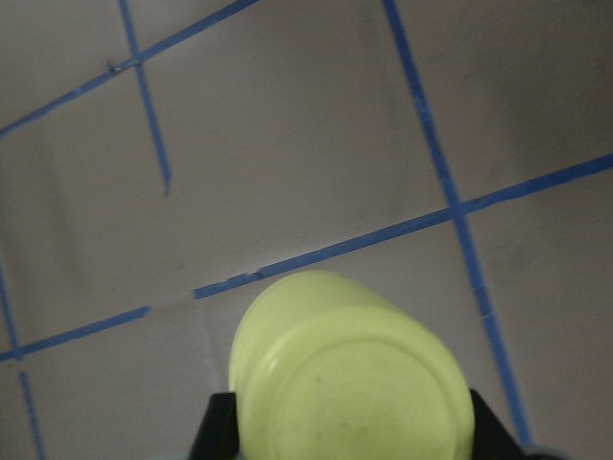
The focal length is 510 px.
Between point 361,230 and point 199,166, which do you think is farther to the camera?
point 199,166

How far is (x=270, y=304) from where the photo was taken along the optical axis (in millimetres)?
170

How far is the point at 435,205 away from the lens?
413 millimetres

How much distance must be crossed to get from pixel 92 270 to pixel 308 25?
326 mm

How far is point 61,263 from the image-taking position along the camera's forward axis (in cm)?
54.8

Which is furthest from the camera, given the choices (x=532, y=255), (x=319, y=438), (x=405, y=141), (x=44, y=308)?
(x=44, y=308)

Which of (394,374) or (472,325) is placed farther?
(472,325)

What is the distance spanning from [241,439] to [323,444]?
0.070 feet

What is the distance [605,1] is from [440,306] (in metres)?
0.26

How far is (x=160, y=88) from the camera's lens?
50.0 cm

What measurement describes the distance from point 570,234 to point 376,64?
203 millimetres

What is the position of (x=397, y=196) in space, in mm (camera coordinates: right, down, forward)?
(75, -28, 423)

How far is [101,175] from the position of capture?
1.727 feet

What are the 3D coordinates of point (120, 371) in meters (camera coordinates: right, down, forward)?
(-0.191, 0.145, 0.524)

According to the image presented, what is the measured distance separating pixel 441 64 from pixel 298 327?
0.34 meters

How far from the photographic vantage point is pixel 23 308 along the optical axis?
0.57 m

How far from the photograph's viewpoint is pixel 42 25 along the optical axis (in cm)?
55.0

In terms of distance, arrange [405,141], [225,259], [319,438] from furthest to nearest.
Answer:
1. [225,259]
2. [405,141]
3. [319,438]

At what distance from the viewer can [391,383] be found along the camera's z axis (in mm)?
128

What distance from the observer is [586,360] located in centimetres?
37.9

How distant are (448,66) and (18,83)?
0.46 metres

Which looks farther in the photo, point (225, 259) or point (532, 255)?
point (225, 259)

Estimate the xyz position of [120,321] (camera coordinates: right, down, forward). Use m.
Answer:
(-0.190, 0.094, 0.522)
